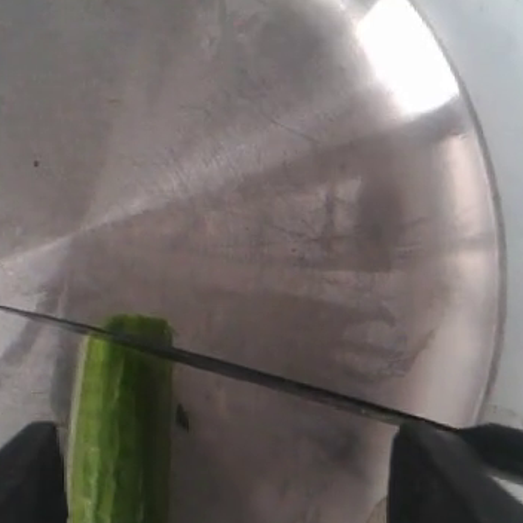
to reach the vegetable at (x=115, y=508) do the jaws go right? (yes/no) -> no
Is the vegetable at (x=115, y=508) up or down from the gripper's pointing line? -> Shift down.
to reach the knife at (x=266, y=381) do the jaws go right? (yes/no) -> yes
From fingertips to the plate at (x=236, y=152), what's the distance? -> It's 12.1 centimetres.
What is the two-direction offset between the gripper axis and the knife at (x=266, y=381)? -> The gripper should go 1.2 centimetres right and 2.8 centimetres down.
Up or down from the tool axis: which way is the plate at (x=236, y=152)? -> For pointing at the plate at (x=236, y=152), the required vertical shift in gripper coordinates is up.
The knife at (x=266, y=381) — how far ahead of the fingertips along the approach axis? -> About 8.3 centimetres.
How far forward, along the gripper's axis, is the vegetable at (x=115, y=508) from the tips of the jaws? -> Looks like 3.7 centimetres.
